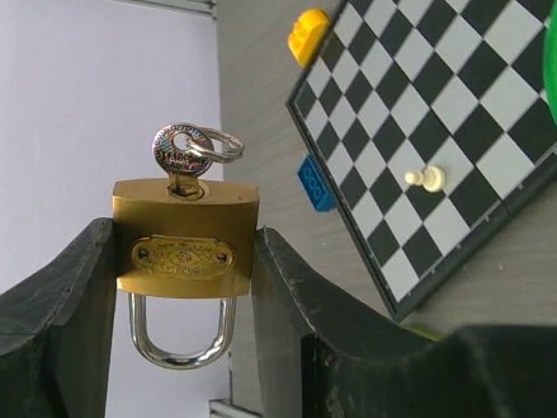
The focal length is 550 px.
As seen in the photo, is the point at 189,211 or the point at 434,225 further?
the point at 434,225

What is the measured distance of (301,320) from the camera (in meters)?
0.09

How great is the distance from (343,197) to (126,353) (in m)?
0.48

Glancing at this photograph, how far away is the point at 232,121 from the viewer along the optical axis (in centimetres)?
89.0

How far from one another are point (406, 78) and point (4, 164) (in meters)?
0.62

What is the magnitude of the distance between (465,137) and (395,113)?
86 mm

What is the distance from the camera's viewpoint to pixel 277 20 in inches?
30.44

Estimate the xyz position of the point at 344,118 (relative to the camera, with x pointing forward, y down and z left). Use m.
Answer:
(0.604, -0.098, -0.069)

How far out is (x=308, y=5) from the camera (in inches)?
27.74

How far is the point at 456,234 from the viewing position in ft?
1.55

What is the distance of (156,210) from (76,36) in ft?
2.93

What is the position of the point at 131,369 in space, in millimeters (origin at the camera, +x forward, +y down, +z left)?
(868, 256, 237)

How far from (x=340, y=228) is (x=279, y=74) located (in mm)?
252

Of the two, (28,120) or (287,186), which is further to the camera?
(28,120)

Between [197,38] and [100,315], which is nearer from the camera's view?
[100,315]

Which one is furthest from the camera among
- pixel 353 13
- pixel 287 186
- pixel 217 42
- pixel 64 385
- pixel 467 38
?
pixel 217 42

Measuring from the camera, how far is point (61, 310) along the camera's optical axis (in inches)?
3.28

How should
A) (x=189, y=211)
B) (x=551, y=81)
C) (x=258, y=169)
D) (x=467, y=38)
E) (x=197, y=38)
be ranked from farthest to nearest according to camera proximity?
(x=197, y=38)
(x=258, y=169)
(x=467, y=38)
(x=551, y=81)
(x=189, y=211)

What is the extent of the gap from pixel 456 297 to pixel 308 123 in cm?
26.6

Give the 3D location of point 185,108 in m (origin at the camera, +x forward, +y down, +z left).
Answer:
(0.996, -0.186, 0.173)

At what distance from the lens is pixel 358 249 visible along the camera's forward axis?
1.893ft

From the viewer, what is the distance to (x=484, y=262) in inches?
18.69

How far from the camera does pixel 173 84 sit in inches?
39.02
